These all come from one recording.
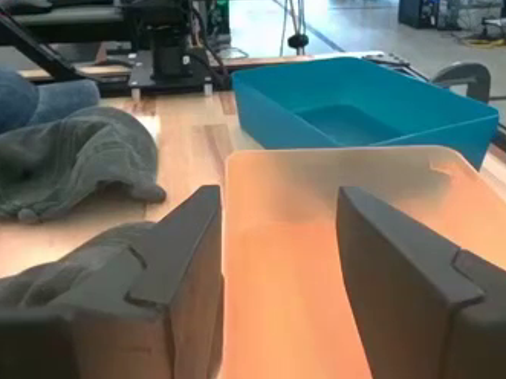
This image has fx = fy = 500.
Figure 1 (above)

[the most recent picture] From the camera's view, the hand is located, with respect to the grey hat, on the right.
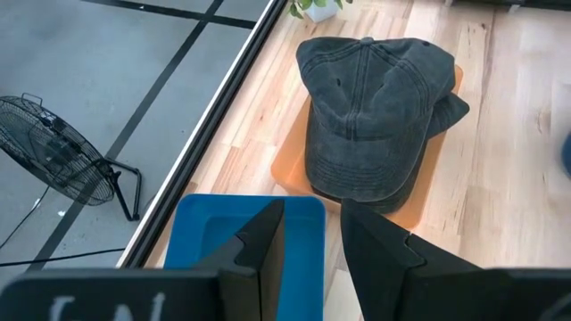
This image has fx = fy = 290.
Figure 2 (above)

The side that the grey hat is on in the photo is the right.
